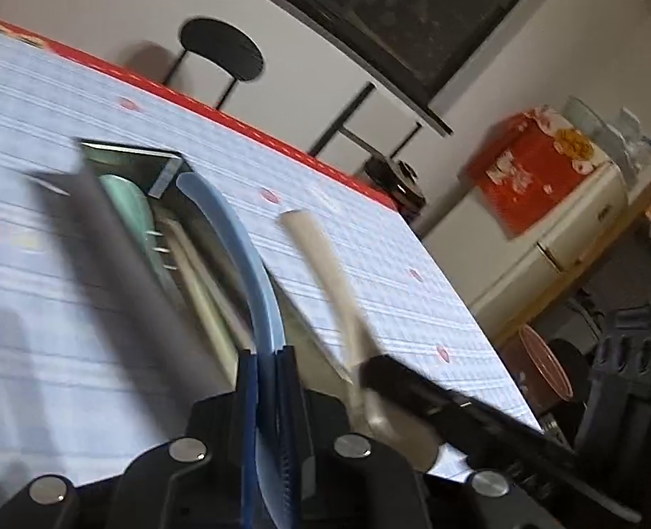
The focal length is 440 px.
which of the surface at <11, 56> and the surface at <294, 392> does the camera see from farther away the surface at <11, 56>
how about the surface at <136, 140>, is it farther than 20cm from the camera yes
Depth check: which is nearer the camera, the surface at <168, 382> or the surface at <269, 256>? the surface at <168, 382>
